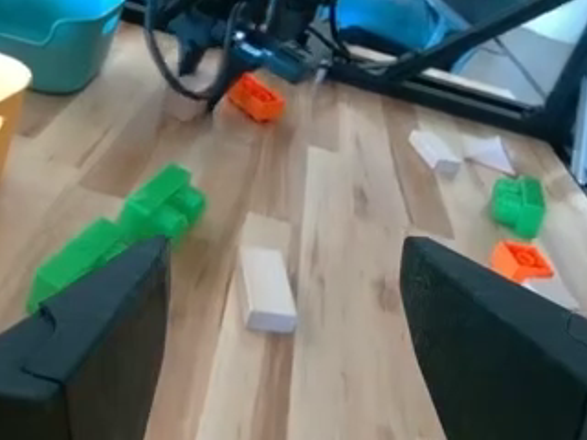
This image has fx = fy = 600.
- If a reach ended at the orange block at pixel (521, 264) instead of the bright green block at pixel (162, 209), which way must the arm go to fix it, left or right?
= left
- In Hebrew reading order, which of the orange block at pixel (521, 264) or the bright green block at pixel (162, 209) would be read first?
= the orange block
